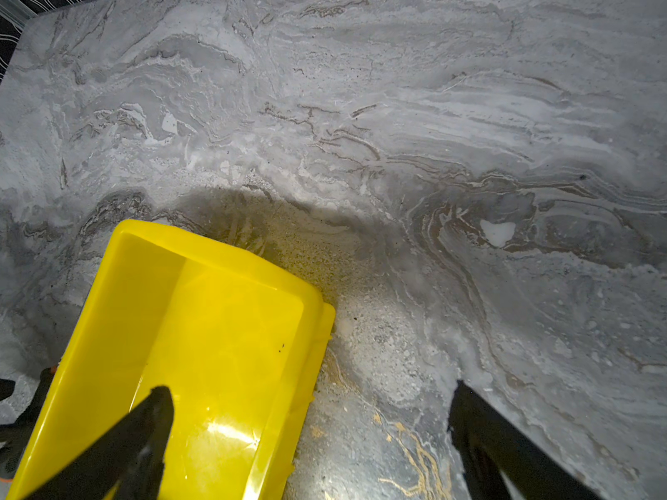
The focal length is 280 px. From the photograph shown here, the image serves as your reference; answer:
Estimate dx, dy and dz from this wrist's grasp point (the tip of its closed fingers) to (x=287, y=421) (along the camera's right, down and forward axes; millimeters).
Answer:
(-18, 38, 57)

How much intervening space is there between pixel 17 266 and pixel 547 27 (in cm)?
63.1

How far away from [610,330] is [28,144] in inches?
27.88

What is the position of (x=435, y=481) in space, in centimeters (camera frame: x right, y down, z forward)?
(6.4, 13.8, 18.6)

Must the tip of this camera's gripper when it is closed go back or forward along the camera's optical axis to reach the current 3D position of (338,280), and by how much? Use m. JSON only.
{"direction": "forward", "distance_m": 0.134}

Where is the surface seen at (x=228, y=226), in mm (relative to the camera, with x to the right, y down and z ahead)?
(-105, -22, 270)

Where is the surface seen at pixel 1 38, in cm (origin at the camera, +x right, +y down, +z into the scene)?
(-67.0, -40.2, 51.0)

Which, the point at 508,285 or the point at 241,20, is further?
the point at 241,20

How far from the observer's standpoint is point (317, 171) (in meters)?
0.255

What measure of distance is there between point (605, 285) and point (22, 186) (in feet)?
2.197

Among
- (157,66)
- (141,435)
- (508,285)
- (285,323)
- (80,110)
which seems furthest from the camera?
(80,110)

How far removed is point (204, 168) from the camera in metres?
0.293

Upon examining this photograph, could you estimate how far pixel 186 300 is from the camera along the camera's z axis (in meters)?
0.260

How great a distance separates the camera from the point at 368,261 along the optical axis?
8.91 inches

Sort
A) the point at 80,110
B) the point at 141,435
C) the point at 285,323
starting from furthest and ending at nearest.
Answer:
1. the point at 80,110
2. the point at 285,323
3. the point at 141,435

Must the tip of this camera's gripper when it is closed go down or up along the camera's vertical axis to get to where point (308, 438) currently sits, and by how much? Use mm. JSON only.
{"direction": "down", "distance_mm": 83}

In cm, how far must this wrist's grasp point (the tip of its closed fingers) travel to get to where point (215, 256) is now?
11.7

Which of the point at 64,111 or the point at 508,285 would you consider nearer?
the point at 508,285

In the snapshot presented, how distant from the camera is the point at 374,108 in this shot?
253mm

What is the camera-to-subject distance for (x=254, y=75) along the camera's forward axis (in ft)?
0.986

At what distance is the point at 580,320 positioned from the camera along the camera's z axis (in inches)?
7.25

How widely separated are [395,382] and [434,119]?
0.642 feet

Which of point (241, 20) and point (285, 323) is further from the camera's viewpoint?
point (241, 20)

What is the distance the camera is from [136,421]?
0.074 m

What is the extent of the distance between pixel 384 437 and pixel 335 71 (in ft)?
0.972

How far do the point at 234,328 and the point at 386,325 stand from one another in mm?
130

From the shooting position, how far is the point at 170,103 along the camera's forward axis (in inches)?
12.96
